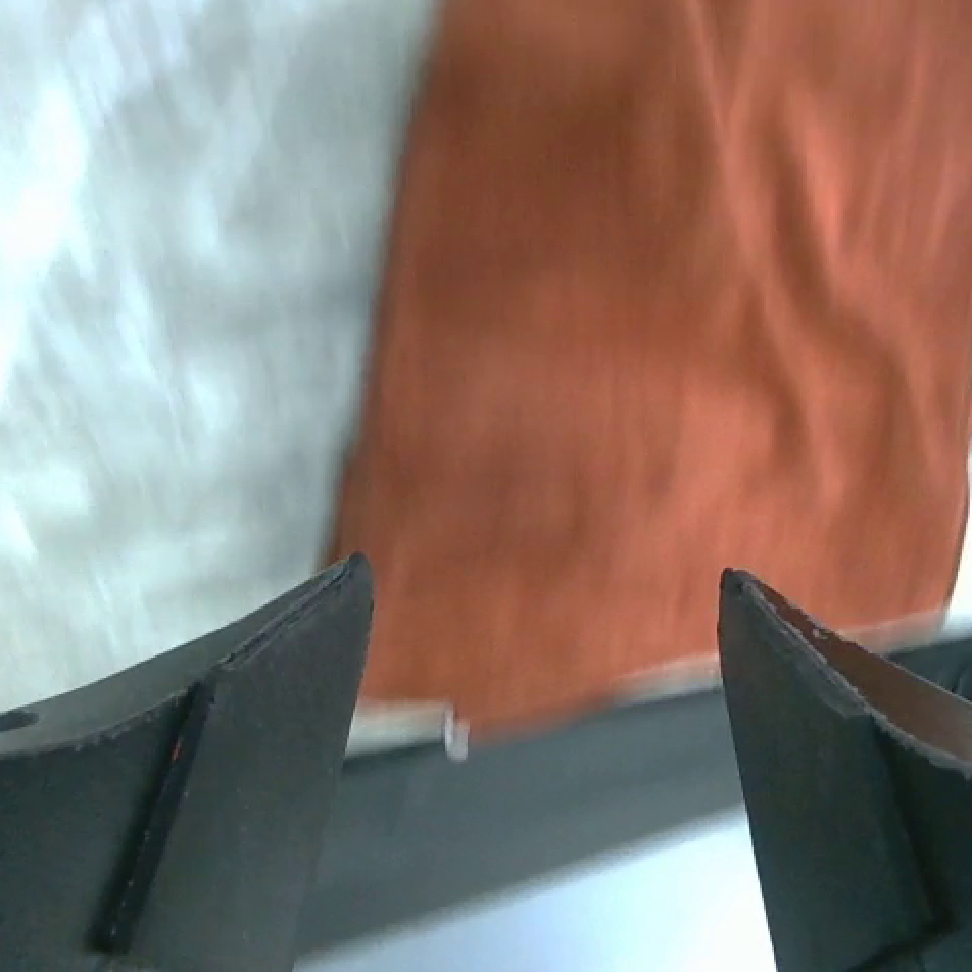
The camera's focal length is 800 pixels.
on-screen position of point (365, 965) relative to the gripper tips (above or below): below
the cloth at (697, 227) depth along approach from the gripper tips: 142 mm
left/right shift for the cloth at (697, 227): right: 43 mm
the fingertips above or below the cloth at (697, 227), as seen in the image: below
